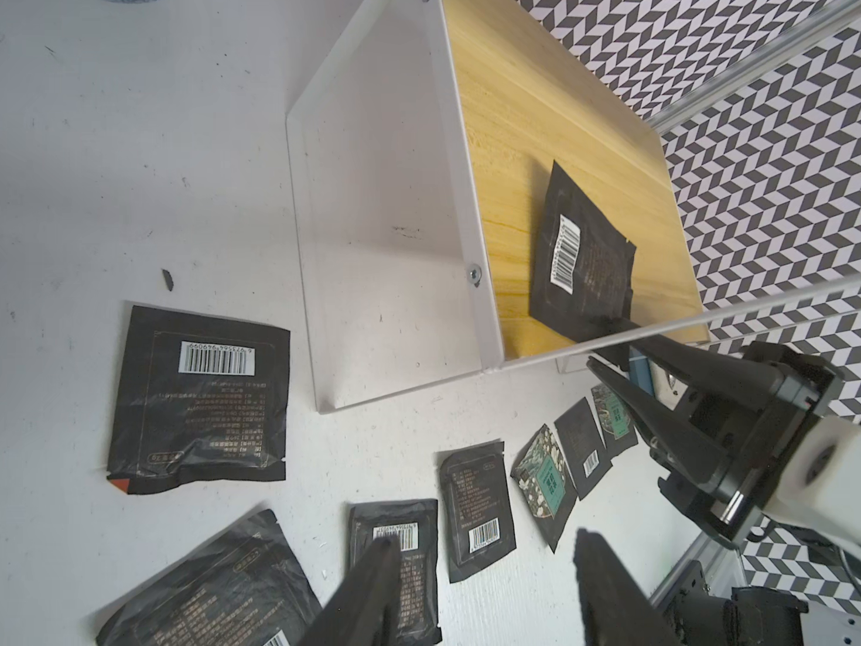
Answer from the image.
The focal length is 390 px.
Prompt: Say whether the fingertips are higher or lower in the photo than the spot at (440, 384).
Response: In the photo, the fingertips appear lower than the spot at (440, 384).

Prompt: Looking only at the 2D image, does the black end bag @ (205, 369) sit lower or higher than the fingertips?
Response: In the 2D image, the black end bag @ (205, 369) appears higher than the fingertips.

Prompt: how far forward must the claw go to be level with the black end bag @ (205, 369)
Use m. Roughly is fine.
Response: Counting only the direction the gripper points, the black end bag @ (205, 369) is ahead of the jaw tips by 0.13 m.

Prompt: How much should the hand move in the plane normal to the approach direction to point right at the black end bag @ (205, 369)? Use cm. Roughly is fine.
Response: To line the gripper up with the black end bag @ (205, 369) in its own frame, it should move 15 cm left and 4 cm down.

